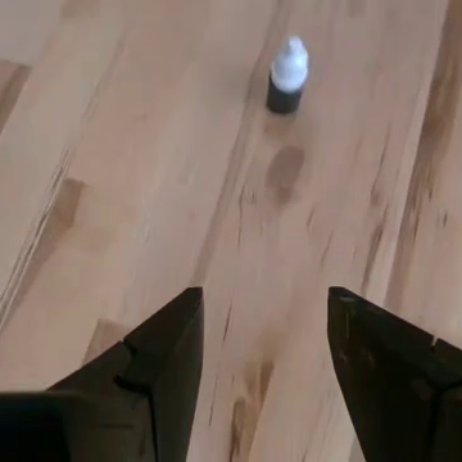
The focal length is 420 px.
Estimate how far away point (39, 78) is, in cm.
24.0
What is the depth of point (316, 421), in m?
0.193
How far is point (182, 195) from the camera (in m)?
0.219
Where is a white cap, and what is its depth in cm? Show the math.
Pixel: (290, 66)
Edges: (289, 37), (289, 91)
Apparent span = 91 - 37 = 54 px
Physical span ≈ 2.4 cm
Distance from the camera = focal length × physical span / apparent span = 420 × 2.4 / 54 = 18.7 cm
